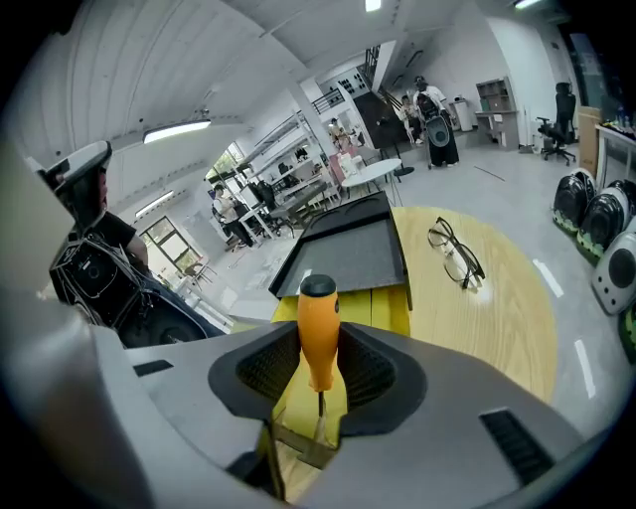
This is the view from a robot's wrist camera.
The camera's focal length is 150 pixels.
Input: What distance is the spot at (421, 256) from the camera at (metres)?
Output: Its depth is about 0.23 m.
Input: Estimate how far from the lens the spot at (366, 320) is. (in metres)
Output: Its depth is about 0.20 m.
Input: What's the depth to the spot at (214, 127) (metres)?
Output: It's 2.31 m away.
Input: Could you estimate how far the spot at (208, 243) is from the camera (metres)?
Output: 5.37 m.
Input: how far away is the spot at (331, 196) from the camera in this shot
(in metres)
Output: About 3.27 m from the camera.
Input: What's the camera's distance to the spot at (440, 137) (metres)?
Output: About 1.61 m.
